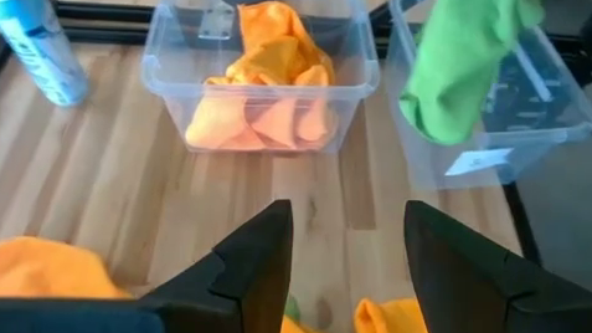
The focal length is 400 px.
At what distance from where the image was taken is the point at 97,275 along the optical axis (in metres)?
0.43

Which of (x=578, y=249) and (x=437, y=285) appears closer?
(x=437, y=285)

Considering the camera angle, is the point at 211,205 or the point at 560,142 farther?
the point at 211,205

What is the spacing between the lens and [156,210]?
19.77 inches

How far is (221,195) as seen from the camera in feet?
1.70

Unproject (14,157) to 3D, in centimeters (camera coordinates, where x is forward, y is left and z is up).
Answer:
(53.2, 36.2, 1.3)

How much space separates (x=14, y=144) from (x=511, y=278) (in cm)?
62.6

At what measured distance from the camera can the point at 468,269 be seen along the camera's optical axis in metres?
0.07

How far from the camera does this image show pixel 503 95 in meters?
0.55

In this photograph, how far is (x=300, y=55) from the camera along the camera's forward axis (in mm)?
532

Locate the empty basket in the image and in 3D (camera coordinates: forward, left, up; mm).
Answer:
[544,92], at (471, -304, 90)

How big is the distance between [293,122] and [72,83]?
12.33 inches

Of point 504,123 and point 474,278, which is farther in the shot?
point 504,123

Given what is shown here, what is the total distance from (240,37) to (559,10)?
2.47m

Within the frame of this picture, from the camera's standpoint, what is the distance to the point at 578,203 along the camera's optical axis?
5.113 ft

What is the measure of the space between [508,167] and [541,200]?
4.302ft

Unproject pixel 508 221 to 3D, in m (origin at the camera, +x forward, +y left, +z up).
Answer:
(0.515, -0.279, -0.072)

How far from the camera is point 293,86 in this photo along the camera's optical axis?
42.0 cm
